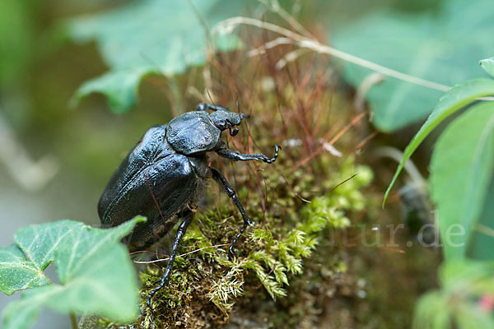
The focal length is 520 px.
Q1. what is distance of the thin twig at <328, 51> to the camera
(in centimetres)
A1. 9.4 centimetres

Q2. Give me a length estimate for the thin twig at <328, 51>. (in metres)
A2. 0.043 metres

